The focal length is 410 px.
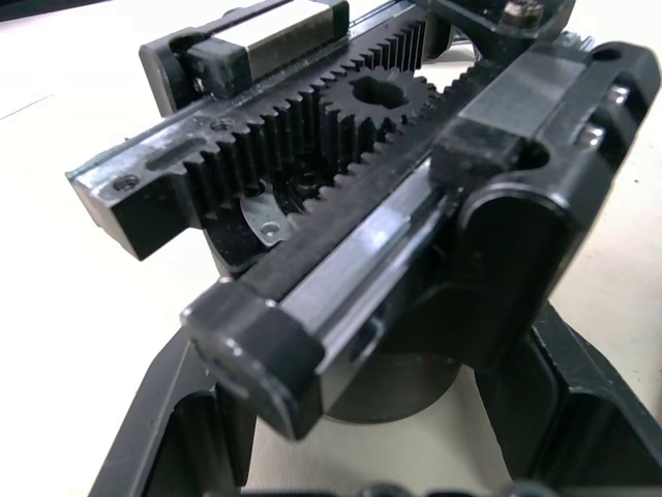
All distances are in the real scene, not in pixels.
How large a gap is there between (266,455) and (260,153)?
62 millimetres

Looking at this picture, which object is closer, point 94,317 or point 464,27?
point 464,27

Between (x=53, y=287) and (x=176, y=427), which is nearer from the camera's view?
(x=176, y=427)

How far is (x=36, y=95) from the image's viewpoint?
0.813 feet

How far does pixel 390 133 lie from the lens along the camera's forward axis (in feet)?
0.20

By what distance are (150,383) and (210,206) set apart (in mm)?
29

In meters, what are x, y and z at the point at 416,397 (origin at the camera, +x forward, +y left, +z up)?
(0.087, -0.018, -0.032)

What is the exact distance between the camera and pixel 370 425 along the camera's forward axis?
0.09 meters

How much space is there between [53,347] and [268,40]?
0.313ft

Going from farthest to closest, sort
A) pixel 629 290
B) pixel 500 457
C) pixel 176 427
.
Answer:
1. pixel 629 290
2. pixel 500 457
3. pixel 176 427

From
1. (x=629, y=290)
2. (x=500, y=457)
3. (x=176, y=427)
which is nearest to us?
(x=176, y=427)

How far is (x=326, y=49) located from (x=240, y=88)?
0.02 meters

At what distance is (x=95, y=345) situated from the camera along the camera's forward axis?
4.17 inches

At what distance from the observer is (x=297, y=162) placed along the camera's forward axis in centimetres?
7.3

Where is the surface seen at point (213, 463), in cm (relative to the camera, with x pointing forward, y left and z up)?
(6.6, 1.9, -3.5)

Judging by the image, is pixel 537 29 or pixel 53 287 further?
pixel 53 287

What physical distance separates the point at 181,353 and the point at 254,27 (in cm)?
5.6

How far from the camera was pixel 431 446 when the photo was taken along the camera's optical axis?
0.279ft

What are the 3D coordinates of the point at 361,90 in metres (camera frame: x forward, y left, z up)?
(0.067, -0.005, 0.026)

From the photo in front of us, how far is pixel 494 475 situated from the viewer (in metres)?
0.08

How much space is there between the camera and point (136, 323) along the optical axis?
0.11 m

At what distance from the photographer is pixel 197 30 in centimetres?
6.9
